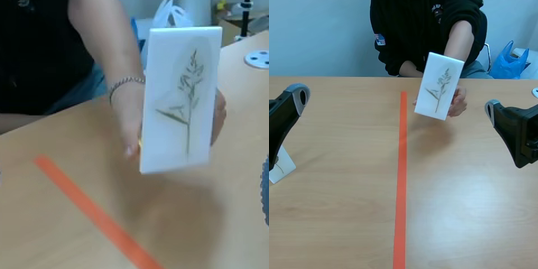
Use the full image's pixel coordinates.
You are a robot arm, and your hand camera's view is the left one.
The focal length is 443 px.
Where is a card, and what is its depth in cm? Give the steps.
Position in the image: (178, 96)
Edges: (176, 169), (185, 27)
Apparent span = √((185 − 176)² + (169 − 27)²) = 142 px
Actual span ≈ 13.7 cm
Distance = focal length × actual span / apparent span = 443 × 13.7 / 142 = 42.7 cm
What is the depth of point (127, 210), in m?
0.516
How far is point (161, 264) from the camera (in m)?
0.444
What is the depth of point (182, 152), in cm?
43.3
